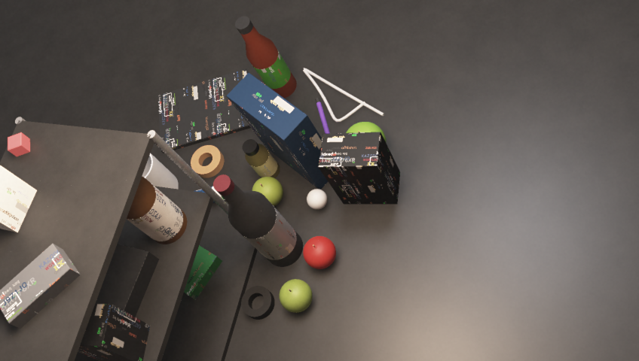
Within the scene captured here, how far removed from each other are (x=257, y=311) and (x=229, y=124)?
426 millimetres

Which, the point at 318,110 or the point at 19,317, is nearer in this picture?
the point at 19,317

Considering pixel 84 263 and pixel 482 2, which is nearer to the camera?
pixel 84 263

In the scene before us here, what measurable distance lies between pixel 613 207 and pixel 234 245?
700 millimetres

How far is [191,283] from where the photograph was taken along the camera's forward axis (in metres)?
1.52

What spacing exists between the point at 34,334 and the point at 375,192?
2.133 feet

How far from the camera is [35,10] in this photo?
2.04 m

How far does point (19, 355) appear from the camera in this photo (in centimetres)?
108.4

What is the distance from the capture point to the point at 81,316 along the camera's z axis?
1.08 metres

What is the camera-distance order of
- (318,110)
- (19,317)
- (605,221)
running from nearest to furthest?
(19,317) < (605,221) < (318,110)

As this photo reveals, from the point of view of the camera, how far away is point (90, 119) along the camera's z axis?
183.0cm

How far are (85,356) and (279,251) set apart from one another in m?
0.38

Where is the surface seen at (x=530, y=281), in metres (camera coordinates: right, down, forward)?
(0.362, 0.174, 1.370)

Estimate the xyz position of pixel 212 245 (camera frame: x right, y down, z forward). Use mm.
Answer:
(-210, 128, 1573)

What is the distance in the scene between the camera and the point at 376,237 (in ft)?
4.89

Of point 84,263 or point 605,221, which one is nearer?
point 84,263

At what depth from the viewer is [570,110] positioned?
1483 millimetres

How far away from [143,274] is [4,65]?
0.96 m

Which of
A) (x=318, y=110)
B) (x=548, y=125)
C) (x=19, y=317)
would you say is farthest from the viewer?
(x=318, y=110)

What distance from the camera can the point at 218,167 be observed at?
1.65m

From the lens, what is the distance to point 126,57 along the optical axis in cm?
187.9

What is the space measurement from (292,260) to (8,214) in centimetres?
54.5

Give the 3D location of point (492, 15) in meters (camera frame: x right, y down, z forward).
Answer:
(0.351, -0.336, 1.624)
